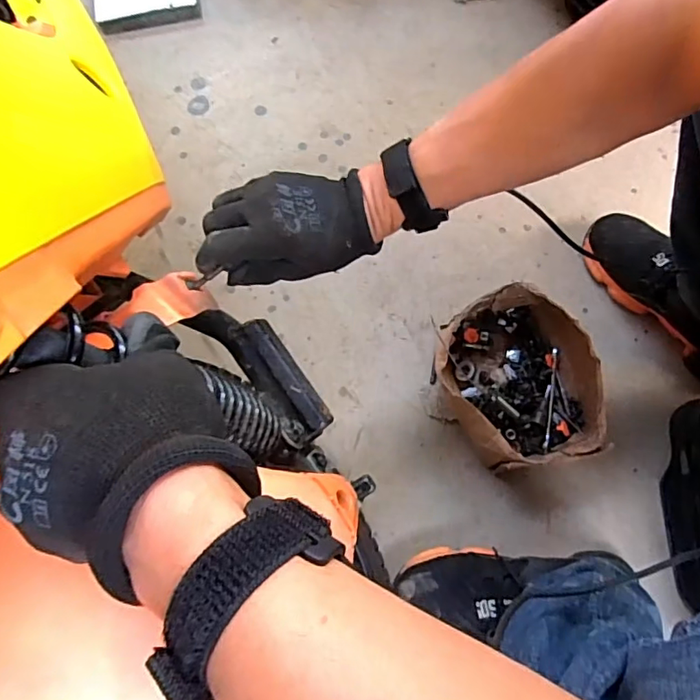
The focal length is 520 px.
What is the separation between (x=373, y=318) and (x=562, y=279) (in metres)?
0.265

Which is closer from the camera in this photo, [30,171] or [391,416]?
[30,171]

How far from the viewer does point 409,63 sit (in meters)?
0.786

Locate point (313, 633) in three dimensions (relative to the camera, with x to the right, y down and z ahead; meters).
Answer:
(-0.009, 0.079, 0.151)

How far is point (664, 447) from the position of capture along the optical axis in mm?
606

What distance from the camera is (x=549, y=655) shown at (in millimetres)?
337

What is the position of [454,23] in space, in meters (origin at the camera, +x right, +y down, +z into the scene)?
(0.171, -0.524, 0.794)

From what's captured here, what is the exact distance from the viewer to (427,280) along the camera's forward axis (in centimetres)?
69.8

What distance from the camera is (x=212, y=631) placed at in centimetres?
15.9

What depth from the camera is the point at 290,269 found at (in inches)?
16.15

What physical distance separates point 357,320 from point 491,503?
28.5 cm

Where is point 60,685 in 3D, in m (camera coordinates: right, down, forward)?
(-0.118, 0.139, 0.237)

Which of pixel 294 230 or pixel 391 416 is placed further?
pixel 391 416

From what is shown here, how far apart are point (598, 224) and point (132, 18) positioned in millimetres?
775

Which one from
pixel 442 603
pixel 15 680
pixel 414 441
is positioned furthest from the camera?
pixel 414 441

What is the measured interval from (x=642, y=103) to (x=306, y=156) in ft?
1.810

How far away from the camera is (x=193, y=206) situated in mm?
765

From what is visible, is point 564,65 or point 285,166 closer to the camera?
point 564,65

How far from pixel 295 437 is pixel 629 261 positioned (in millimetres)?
485

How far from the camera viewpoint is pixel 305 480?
36.5cm

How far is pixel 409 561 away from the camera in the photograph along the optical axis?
596 millimetres

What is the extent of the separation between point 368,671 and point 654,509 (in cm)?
59.1

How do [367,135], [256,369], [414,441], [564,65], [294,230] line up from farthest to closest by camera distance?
[367,135], [414,441], [256,369], [294,230], [564,65]
